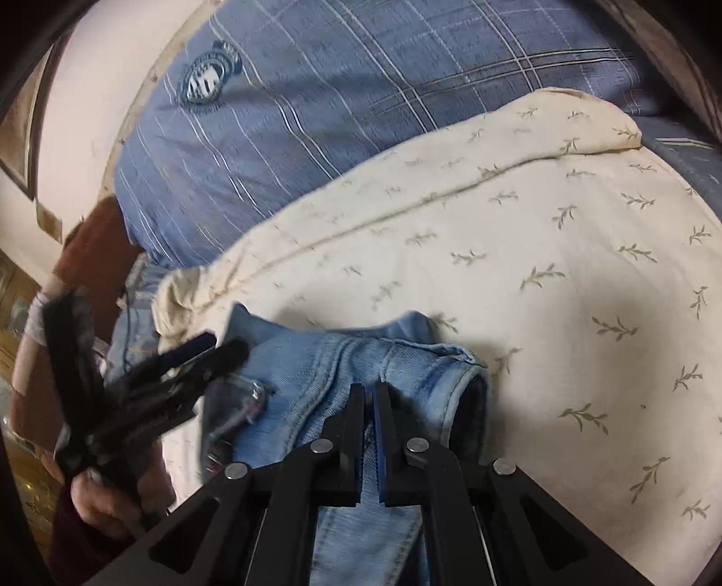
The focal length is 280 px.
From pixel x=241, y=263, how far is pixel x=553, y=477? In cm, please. approx. 49.3 centimetres
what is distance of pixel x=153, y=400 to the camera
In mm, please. approx. 118 millimetres
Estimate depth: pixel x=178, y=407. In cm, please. approx. 12.7 centimetres
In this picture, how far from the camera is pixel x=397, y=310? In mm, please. approx. 193 millimetres
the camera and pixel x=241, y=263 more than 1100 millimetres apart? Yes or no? no
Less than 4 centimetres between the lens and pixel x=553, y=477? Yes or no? no
